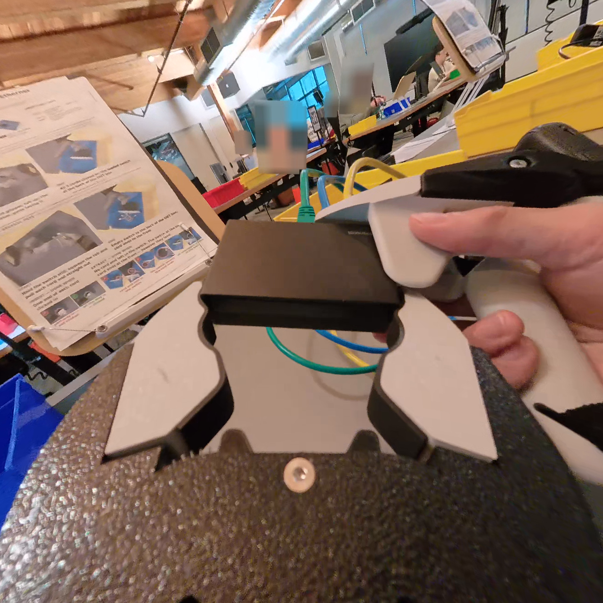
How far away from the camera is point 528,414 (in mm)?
64

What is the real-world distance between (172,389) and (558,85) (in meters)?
0.742

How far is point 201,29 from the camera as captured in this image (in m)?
4.476

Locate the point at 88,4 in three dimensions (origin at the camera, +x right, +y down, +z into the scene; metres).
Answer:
(-2.481, -3.463, 2.950)

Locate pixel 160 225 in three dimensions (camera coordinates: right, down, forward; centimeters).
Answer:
(-25.4, -13.6, 45.5)

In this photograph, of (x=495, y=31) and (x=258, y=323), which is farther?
(x=495, y=31)

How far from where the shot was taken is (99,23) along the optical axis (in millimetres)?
3808

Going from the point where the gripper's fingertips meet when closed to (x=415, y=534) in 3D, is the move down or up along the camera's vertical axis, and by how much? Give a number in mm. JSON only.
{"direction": "down", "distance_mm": 49}

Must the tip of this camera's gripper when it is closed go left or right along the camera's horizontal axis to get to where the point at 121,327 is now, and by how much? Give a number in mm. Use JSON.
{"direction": "left", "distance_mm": 289}

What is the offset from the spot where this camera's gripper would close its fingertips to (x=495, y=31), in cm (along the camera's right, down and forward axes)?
(126.5, -175.0, 150.9)

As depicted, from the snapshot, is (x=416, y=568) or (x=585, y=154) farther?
(x=585, y=154)

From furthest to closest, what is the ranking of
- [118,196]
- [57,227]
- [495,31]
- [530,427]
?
[495,31] > [118,196] > [57,227] > [530,427]

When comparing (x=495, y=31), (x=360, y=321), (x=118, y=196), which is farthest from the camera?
(x=495, y=31)

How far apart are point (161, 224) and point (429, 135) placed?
3.696 feet

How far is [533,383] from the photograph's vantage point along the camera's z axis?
10.0 cm

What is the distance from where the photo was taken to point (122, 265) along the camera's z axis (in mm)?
420

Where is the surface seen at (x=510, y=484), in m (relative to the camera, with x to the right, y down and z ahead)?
(0.042, 0.037, 0.051)

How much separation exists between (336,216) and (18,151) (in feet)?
1.918

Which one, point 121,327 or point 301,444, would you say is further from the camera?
point 121,327

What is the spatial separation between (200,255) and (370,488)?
0.472 meters

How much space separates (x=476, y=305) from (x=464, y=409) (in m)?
0.075

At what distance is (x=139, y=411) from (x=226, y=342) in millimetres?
364

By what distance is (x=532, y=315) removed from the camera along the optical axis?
10.5cm

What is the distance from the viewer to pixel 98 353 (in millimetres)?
927

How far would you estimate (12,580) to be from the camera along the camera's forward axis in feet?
0.132

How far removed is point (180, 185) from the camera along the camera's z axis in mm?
484

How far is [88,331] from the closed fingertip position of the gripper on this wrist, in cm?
39.4
